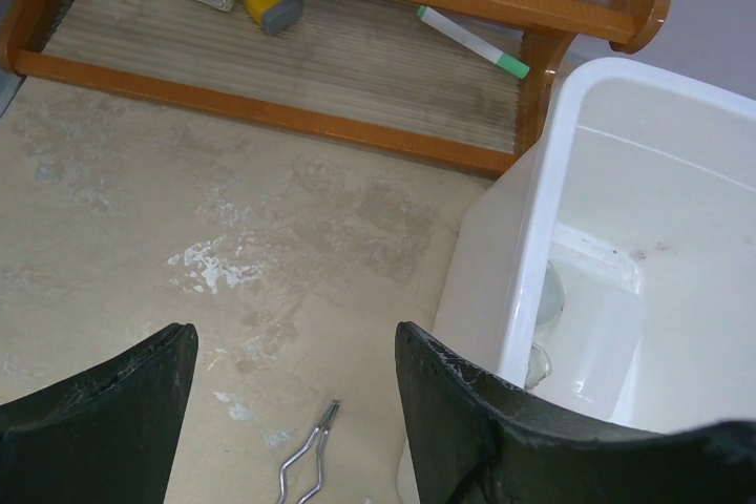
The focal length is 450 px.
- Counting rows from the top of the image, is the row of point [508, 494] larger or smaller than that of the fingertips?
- The row number is larger for point [508, 494].
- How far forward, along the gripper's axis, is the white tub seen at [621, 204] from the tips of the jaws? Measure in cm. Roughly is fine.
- 20 cm from the fingertips.
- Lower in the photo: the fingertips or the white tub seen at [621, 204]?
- The fingertips are lower in the photo.
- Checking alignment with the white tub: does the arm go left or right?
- Right, judging by the image.
